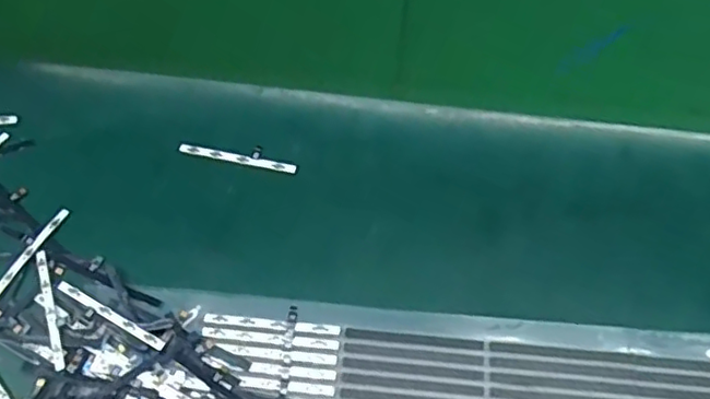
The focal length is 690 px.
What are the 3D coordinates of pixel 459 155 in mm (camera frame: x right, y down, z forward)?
(52, -22, 349)

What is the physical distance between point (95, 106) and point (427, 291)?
0.624 ft

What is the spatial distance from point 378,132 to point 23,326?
0.191m

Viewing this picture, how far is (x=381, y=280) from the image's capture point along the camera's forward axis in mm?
320

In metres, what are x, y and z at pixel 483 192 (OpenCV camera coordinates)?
(0.062, -0.003, 0.342)

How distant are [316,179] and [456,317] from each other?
0.094 m

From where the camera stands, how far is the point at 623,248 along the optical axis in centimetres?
33.0

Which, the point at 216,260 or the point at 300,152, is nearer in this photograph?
the point at 216,260

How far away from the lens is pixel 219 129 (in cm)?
34.8

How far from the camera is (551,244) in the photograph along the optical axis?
0.329 m

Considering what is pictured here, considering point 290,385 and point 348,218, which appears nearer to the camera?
point 290,385

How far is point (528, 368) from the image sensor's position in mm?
298

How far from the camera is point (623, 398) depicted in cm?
29.4

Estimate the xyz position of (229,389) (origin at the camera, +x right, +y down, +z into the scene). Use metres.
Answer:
(-0.053, 0.080, 0.290)

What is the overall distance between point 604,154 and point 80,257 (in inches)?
10.24

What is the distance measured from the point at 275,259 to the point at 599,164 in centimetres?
16.7

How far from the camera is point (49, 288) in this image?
309 millimetres

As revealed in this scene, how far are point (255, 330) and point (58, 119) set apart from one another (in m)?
0.154

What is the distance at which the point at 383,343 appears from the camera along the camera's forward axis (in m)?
0.304

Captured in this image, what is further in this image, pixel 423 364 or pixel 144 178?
pixel 144 178

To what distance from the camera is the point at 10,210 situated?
32.7 cm
